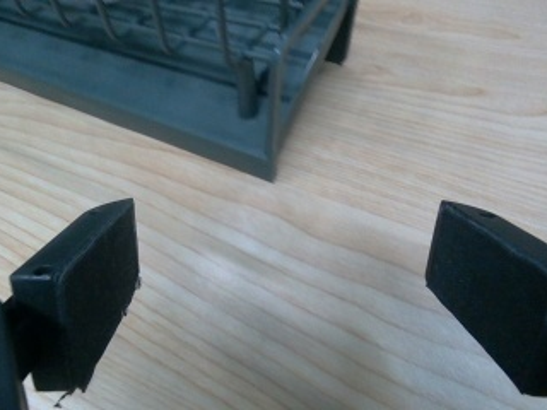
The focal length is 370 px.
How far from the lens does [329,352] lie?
0.120 metres

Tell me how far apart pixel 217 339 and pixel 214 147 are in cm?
7.9

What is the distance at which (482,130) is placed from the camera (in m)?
0.179

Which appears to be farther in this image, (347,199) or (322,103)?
(322,103)

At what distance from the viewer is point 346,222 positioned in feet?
0.489

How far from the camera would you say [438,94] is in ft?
0.635

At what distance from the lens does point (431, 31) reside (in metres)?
0.227

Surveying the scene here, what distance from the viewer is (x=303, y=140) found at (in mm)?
175

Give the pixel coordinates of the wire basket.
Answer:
(226,146)

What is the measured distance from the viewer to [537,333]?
0.068 meters

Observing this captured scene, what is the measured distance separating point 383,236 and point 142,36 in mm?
149

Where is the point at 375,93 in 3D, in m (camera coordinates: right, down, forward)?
(0.052, -0.058, 0.195)

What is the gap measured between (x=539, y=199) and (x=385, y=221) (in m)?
0.064

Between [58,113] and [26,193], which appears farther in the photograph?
[58,113]

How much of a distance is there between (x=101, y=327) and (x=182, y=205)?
0.274 ft

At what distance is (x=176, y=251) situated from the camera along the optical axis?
5.54 inches

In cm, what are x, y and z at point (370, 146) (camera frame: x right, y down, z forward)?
(4.4, -2.7, 17.3)

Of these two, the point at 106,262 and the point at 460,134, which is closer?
the point at 106,262
